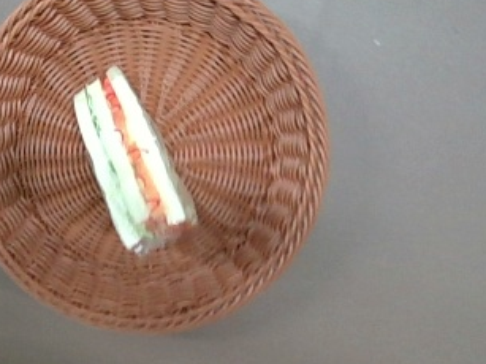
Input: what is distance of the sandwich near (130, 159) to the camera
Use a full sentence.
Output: The depth of the sandwich near (130, 159) is 44.2cm.
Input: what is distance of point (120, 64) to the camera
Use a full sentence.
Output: The depth of point (120, 64) is 50.2cm.
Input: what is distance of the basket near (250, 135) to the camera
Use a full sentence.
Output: The depth of the basket near (250, 135) is 52.7cm.
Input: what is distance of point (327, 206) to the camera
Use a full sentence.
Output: The depth of point (327, 206) is 55.9cm.
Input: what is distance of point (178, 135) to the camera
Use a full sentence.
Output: The depth of point (178, 135) is 51.2cm.
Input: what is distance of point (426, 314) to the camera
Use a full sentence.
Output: The depth of point (426, 314) is 58.7cm.
